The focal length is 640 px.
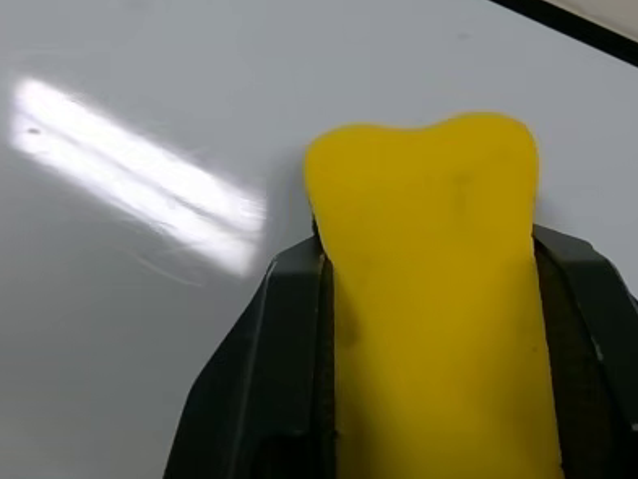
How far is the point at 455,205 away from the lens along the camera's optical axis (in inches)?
3.60

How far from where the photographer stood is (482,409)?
8.1 cm

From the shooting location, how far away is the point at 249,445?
0.062 m

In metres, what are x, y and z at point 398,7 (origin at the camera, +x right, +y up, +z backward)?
(0.015, 0.044, -0.118)

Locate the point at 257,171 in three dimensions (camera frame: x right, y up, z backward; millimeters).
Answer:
(-10, 12, -111)

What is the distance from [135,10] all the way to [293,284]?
0.220 ft

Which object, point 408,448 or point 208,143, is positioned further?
point 208,143

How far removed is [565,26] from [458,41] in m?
0.021

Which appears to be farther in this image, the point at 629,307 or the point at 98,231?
the point at 98,231

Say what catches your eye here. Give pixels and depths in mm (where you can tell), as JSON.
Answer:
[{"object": "board", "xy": [94, 2]}, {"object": "eraser", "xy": [434, 294], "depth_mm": 87}]

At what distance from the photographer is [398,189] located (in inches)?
3.68

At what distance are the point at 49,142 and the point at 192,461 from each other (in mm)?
71

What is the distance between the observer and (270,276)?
0.085 meters

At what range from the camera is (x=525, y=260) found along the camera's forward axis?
0.289ft

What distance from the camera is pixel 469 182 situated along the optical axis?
0.092 metres

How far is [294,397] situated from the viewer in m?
0.065
